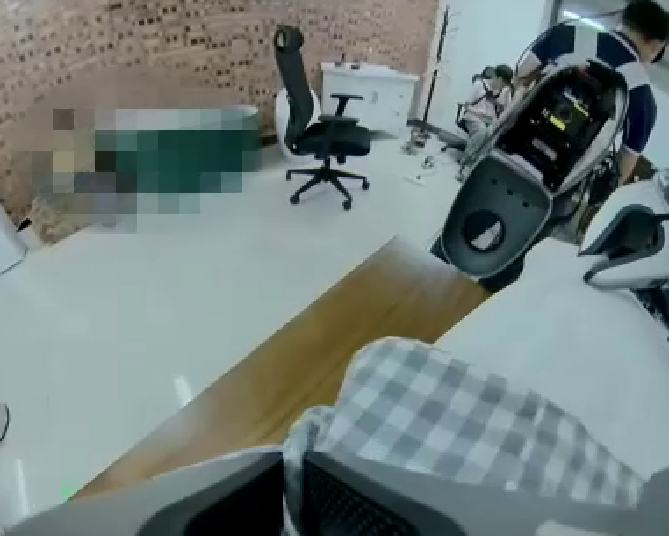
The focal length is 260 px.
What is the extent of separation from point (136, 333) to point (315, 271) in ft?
3.390

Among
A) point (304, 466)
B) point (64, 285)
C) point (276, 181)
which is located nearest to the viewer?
point (304, 466)

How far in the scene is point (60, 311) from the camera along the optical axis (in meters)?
1.094

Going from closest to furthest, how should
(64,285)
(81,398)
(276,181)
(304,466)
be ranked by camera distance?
(304,466) → (81,398) → (64,285) → (276,181)

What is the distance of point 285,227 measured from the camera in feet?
5.943

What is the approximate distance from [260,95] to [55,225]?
2271mm

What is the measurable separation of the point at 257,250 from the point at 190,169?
101.0 cm

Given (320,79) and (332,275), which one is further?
(320,79)

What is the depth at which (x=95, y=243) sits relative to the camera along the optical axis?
5.043 feet

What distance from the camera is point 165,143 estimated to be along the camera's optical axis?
66.06 inches

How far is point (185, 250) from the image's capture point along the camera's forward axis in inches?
61.50

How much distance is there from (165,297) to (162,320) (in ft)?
0.524

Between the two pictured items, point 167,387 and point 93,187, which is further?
point 93,187

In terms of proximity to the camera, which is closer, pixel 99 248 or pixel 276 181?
pixel 99 248

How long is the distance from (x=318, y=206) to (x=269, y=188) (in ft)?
1.579

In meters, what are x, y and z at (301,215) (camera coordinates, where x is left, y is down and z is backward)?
(0.235, -0.384, -1.933)

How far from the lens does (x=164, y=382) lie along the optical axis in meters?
0.935

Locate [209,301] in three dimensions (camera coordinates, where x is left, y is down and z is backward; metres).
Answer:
(0.652, 0.160, -1.290)

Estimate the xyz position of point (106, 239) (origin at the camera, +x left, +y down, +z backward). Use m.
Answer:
(1.660, -0.288, -1.571)

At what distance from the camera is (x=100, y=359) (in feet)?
3.122

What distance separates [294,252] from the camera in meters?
1.630

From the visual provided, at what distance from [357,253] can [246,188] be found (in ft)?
3.758

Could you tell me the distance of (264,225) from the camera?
1808 mm
